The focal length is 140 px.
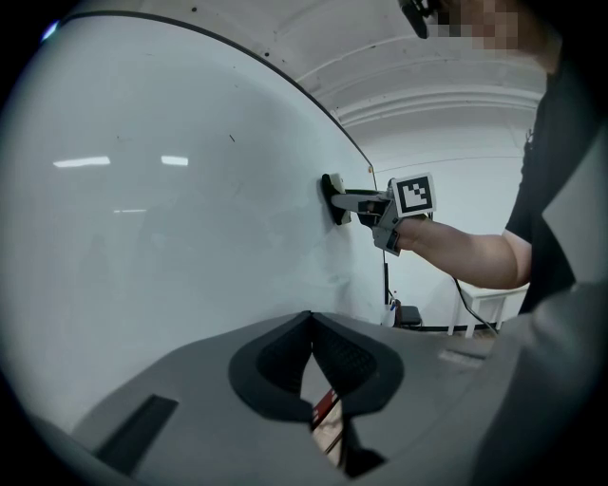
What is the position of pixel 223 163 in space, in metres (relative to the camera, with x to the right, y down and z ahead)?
(-0.097, -0.092, 0.143)

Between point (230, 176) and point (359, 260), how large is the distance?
0.418 m

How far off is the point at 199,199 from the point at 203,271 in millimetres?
72

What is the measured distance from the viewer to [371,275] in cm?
54.8

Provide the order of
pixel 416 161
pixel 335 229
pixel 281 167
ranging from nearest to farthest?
1. pixel 281 167
2. pixel 335 229
3. pixel 416 161

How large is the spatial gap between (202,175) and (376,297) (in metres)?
0.731

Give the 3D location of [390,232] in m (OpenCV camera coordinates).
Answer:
(0.157, -0.018, 0.244)

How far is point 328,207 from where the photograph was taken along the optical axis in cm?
31.5

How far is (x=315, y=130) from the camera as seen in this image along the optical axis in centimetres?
31.0

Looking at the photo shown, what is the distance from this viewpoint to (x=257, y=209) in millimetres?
178

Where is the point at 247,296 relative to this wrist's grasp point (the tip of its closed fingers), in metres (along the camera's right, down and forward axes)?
(-0.077, 0.012, 0.047)

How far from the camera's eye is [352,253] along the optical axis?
40.4 centimetres

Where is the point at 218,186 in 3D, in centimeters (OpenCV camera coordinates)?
(-9.8, -6.1, 13.9)

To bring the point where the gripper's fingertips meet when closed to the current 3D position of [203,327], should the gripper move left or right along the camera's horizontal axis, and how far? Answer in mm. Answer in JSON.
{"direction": "left", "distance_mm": 112}

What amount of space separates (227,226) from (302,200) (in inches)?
5.55

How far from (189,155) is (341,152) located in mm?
437

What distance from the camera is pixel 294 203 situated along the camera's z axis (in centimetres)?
23.3

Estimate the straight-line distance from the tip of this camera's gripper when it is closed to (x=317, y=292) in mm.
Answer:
158

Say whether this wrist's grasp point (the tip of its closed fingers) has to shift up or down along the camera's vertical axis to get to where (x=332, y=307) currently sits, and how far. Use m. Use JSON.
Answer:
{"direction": "down", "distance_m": 0.093}

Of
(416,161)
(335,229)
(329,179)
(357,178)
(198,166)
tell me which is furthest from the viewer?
(416,161)

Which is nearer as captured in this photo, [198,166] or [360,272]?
[198,166]

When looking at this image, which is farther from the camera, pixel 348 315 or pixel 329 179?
pixel 348 315

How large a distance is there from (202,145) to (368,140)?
2.422 m

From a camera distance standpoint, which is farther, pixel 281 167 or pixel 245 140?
pixel 281 167

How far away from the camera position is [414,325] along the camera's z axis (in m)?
1.195

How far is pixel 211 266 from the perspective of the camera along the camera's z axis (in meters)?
0.129

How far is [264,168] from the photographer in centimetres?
18.9
